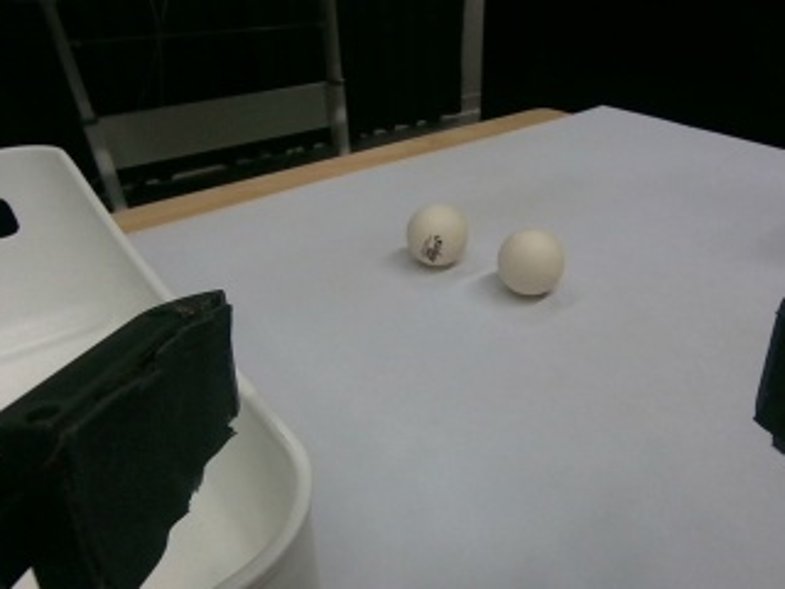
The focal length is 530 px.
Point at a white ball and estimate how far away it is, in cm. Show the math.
Position in the image: (531, 258)
Opposite edges: (531, 229), (531, 295)
Size in the image = 295 - 229 = 66 px
Real size ~ 3.9 cm
Distance = focal length * real size / size in the image = 530 * 3.9 / 66 = 31.3 cm
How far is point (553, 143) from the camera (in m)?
0.58
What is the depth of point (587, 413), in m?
0.25
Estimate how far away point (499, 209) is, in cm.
43.2
